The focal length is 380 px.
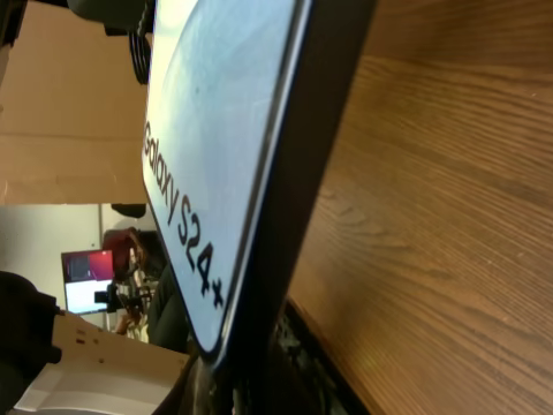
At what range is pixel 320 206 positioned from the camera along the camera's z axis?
49.7 centimetres

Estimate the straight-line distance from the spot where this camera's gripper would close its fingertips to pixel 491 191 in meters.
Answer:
0.26

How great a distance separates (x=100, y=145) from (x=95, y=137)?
1.9 cm

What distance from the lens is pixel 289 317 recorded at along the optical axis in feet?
1.83

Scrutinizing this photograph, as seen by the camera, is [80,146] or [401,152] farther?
[80,146]

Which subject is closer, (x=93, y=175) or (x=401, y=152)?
(x=401, y=152)

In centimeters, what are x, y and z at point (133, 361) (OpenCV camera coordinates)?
(-13.1, 14.1, 33.3)

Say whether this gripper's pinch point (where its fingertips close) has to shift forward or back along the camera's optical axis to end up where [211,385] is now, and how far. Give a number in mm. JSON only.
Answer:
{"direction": "back", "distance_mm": 31}

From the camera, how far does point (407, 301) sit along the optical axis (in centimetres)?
36.9

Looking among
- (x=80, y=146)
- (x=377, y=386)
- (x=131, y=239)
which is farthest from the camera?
(x=131, y=239)

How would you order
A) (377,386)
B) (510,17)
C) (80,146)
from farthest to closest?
(80,146) → (377,386) → (510,17)

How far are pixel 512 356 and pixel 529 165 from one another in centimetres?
13.8

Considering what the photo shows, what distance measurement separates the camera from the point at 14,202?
2.282 ft

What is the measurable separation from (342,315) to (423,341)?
0.12 m

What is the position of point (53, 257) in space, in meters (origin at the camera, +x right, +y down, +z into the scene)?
(-1.881, 0.423, 3.017)

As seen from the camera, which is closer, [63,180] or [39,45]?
[39,45]

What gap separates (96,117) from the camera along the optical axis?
713 mm

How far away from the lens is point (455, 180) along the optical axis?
316 mm

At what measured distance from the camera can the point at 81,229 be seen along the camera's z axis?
10.176ft

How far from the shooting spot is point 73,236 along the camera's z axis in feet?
10.09

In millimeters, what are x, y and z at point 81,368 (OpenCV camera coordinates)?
(-158, 130, 291)

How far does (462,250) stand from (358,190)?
0.452 feet

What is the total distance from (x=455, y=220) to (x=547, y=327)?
0.315ft

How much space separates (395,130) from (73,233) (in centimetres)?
329.7

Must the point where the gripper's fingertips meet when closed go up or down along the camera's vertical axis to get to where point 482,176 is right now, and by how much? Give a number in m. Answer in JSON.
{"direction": "up", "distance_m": 0.058}

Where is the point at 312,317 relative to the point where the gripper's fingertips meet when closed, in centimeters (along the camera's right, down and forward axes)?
(5.7, 11.9, 43.1)

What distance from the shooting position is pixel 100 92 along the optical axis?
70.2 centimetres
